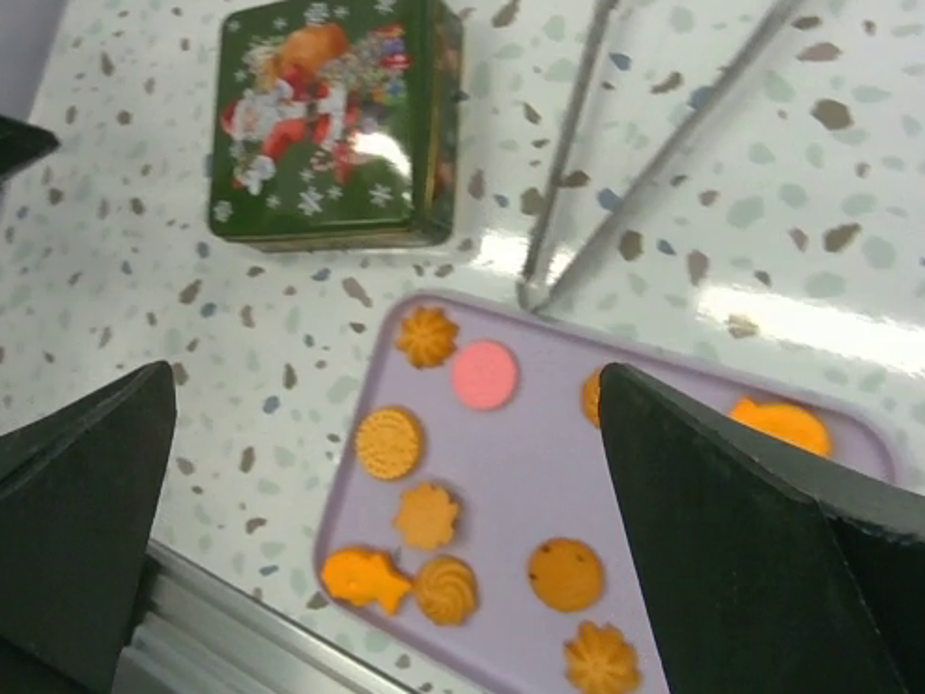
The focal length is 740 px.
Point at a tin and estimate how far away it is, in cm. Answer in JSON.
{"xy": [326, 113], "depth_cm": 48.7}
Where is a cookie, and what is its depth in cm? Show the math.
Position in the image: (391, 440)
Edges: (389, 406), (389, 479)
Apparent size = 479 − 406 = 73 px
Physical size ≈ 4.7 cm
Depth = focal length × physical size / apparent size = 740 × 4.7 / 73 = 47.6 cm
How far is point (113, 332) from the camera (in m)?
0.639
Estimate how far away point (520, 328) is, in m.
0.468
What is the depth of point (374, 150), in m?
0.468
